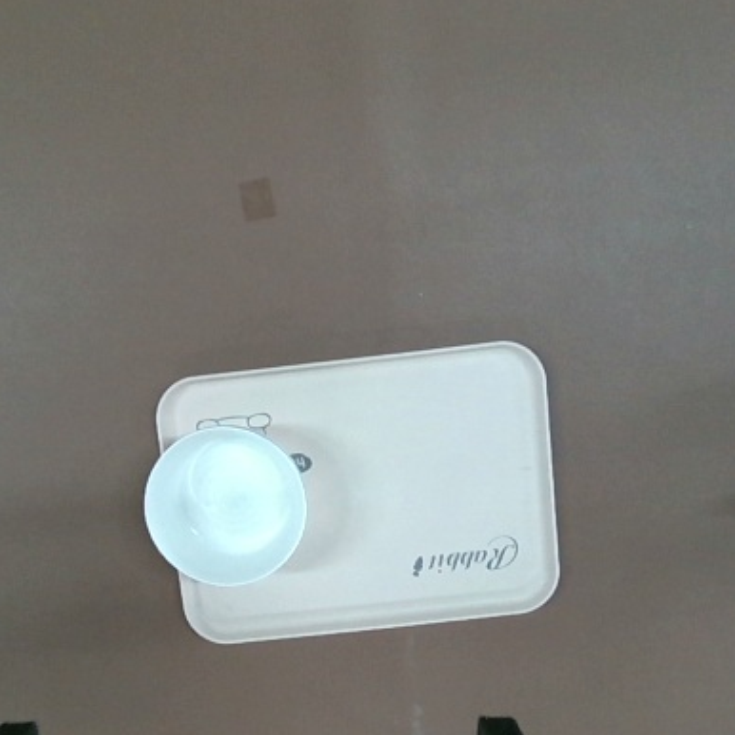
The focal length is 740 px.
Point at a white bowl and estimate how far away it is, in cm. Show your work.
Position in the image: (223, 492)
Endpoints: (145, 506), (305, 506)
Apparent span = 305 − 145 = 160 px
Actual span ≈ 11.9 cm
Depth = focal length × actual span ÷ apparent span = 740 × 11.9 ÷ 160 = 55.0 cm
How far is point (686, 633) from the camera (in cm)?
60.4
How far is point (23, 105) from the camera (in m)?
0.56
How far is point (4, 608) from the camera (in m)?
0.61
